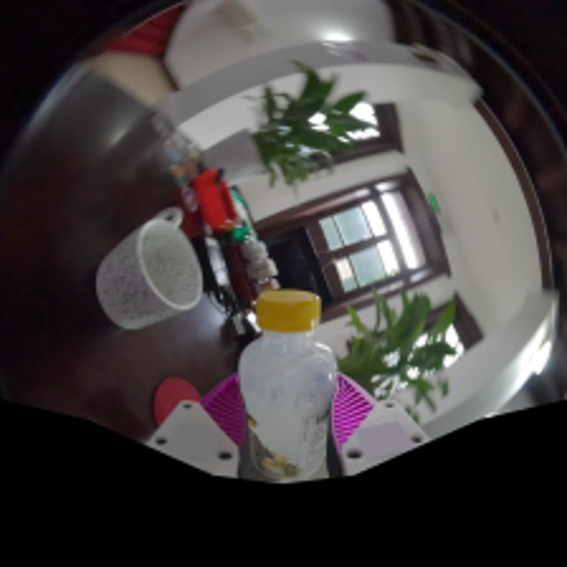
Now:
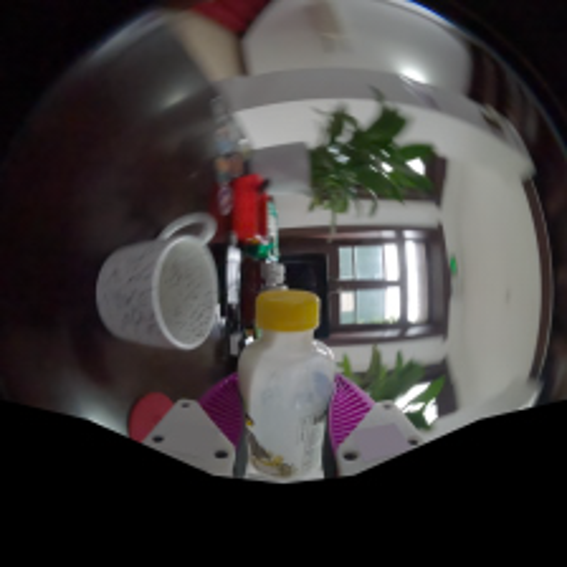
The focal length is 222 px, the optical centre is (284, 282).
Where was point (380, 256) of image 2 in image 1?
[362, 216]
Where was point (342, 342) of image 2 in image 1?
[351, 309]
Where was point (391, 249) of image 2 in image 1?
[369, 206]
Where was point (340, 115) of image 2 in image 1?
[269, 95]
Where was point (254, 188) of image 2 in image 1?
[212, 181]
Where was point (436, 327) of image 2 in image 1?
[437, 267]
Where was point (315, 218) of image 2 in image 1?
[287, 201]
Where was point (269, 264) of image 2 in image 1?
[248, 244]
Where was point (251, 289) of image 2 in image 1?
[238, 269]
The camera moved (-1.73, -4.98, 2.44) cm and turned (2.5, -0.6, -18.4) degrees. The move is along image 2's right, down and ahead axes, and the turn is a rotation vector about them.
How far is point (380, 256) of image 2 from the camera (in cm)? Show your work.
Match in image 1: (362, 216)
Lens distortion: too large to triangulate
Estimated depth ≈ 347.2 cm
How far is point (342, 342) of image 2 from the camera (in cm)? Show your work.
Match in image 1: (351, 309)
Lens distortion: small
With the camera's turn undone = (351, 309) rotated by (-2.5, 0.6, 18.4) degrees = (340, 339)
Parallax in y = 339 - 342 = -3 px, too small to triangulate
Estimated depth ≈ 324.3 cm
